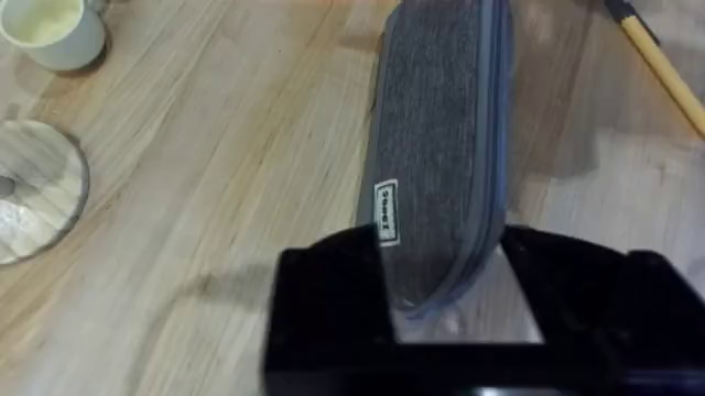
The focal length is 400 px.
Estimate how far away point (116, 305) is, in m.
0.254
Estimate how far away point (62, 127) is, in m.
0.287
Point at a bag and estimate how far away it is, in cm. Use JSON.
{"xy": [432, 191], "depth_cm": 20.1}
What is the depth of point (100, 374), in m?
0.242
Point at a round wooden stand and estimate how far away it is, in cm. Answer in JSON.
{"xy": [42, 163], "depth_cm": 27.0}
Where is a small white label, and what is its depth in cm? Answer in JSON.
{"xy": [386, 188], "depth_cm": 23.1}
